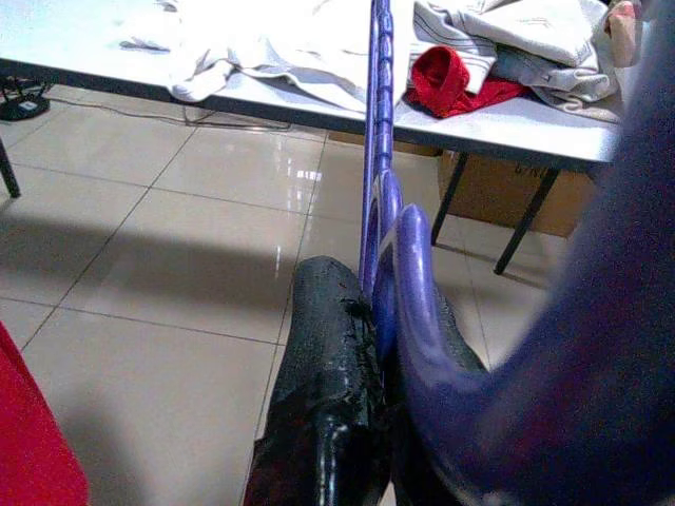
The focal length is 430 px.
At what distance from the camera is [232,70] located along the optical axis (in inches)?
18.60

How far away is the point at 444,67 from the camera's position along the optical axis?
444 mm

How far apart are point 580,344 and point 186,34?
0.512 meters

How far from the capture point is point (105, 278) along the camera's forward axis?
112.6 cm

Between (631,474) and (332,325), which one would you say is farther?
(332,325)

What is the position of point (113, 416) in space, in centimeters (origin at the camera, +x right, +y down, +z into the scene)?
(-44.9, 33.8, 87.0)

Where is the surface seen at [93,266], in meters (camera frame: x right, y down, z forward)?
(-0.650, 0.042, 1.154)

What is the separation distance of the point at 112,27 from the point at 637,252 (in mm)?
643

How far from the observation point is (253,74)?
46.4 centimetres

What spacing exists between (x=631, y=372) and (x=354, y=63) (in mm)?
457

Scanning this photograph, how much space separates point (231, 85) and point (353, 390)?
0.443 metres

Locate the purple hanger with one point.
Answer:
(379, 158)

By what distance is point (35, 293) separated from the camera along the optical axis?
1.065 meters

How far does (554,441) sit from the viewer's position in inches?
1.97

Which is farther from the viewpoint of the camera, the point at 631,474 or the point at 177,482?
the point at 177,482

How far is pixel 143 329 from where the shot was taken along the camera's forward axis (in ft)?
3.366

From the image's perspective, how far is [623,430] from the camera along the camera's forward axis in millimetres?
45

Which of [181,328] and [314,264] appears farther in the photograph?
[181,328]
